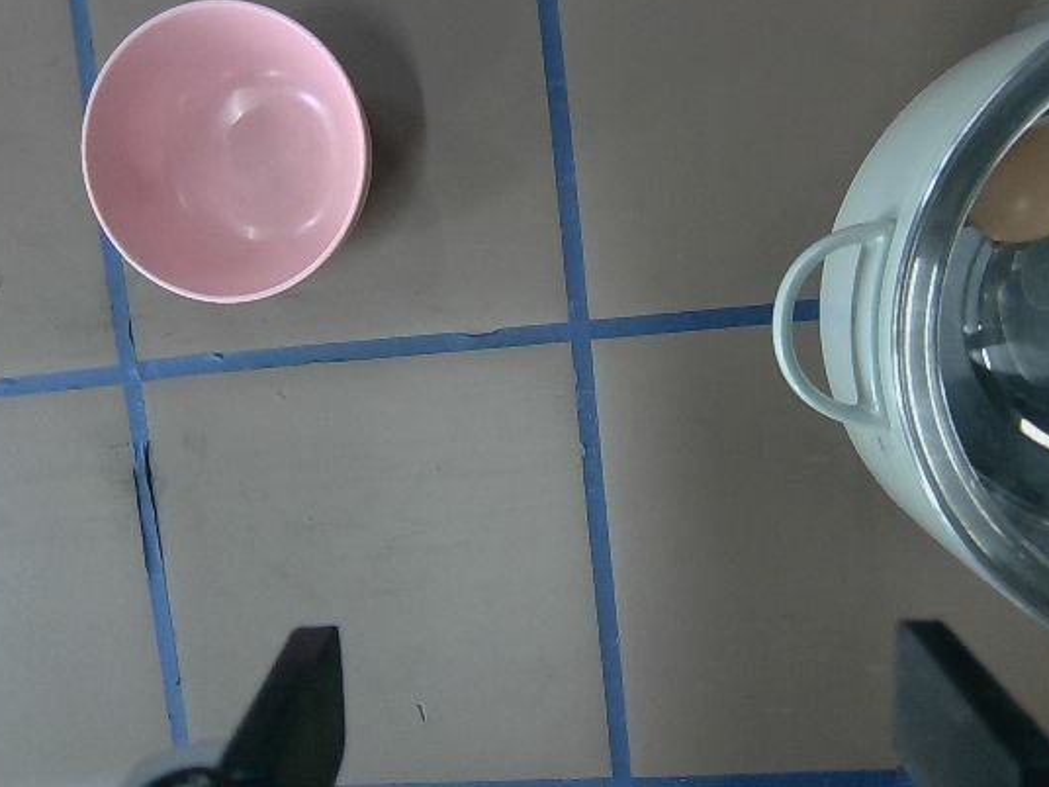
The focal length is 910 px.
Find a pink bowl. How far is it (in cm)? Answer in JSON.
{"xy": [226, 126], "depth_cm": 45.2}
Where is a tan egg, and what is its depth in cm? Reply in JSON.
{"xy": [1034, 194], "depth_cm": 34.7}
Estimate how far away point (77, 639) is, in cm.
49.6
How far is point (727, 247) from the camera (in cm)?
43.5
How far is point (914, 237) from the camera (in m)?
0.297
